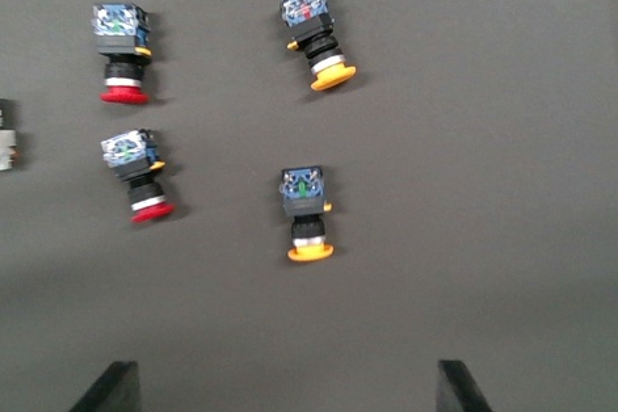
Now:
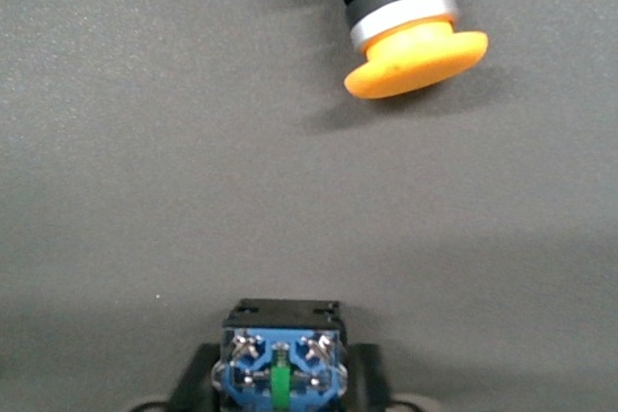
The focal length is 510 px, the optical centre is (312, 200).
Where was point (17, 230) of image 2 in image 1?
[197, 154]
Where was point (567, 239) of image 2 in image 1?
[398, 131]
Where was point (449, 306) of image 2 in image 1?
[359, 160]
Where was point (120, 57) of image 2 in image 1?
[228, 84]
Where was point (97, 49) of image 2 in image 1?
[220, 82]
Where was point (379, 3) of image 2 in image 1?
[319, 60]
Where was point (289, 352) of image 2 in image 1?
[303, 177]
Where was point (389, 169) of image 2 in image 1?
[331, 113]
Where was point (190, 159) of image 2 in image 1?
[259, 119]
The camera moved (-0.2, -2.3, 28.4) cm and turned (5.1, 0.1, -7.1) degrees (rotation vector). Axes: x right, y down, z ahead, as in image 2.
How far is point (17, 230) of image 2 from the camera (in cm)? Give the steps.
Same point in image 1: (197, 154)
Lens distortion: small
With the camera's turn undone = (197, 154) rotated by (-5.1, -0.1, 7.1) degrees = (200, 186)
Shift in x = 200 - 17 = 183 px
Pixels from centre = 200 - 312 = -112 px
Depth = (focal length * move right - pixels from centre * move ahead) / shift = (510 * (-0.2) - (-112) * 28.4) / 183 = (-102 - (-3180.8)) / 183 = 3078.8 / 183 = 16.8 cm
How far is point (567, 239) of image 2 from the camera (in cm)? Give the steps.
Same point in image 1: (398, 131)
Lens distortion: small
With the camera's turn undone = (398, 131) rotated by (-5.1, -0.1, 7.1) degrees = (401, 188)
Shift in x = 401 - 567 = -166 px
Pixels from centre = 401 - 312 = 89 px
Depth = (focal length * move right - pixels from centre * move ahead) / shift = (510 * (-0.2) - 89 * 28.4) / (-166) = (-102 - 2527.6) / (-166) = -2629.6 / (-166) = 15.8 cm
